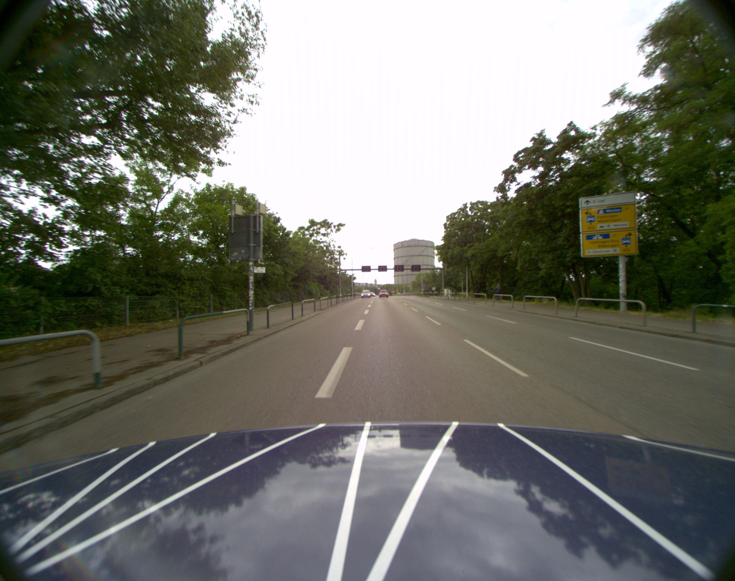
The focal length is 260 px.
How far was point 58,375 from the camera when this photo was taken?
5.10 meters

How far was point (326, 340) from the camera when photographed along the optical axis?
8.46 meters

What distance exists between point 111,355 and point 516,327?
12965mm

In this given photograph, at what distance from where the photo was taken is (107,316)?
30.1 ft

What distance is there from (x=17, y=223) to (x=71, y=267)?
1.68m

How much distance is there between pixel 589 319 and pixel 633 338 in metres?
4.05

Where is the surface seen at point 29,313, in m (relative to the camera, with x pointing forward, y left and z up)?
(7.28, 9.58, -0.56)

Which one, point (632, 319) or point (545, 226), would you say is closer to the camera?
point (632, 319)

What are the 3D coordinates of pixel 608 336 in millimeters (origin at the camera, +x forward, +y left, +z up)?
(8696, -8091, -1460)

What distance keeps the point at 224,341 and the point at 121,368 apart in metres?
2.93

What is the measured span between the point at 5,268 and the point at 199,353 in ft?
26.5

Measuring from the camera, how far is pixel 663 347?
714 centimetres

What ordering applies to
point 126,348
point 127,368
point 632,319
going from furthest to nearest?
1. point 632,319
2. point 126,348
3. point 127,368

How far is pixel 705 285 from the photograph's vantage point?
25469 millimetres

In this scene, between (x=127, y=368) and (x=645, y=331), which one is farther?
(x=645, y=331)

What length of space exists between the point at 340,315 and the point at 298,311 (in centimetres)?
417

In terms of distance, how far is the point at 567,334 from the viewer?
903cm

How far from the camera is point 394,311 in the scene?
18.7m

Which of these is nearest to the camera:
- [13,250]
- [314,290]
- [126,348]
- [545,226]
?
[126,348]

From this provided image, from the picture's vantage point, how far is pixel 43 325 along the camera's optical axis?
7611mm

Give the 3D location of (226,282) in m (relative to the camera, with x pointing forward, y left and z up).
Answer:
(15.96, 8.79, 0.69)

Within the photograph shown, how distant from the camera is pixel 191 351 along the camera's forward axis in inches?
278
